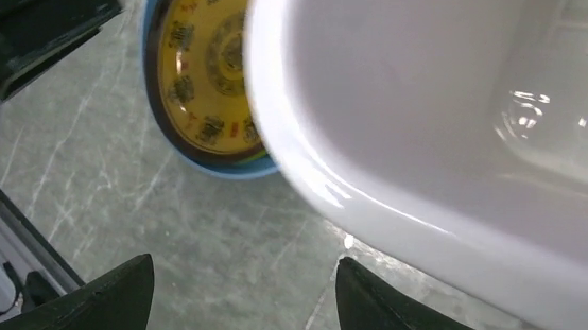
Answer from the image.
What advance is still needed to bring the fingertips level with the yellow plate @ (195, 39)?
213 mm or so.
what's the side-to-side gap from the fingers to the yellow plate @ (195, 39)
Estimate: 41 mm left.
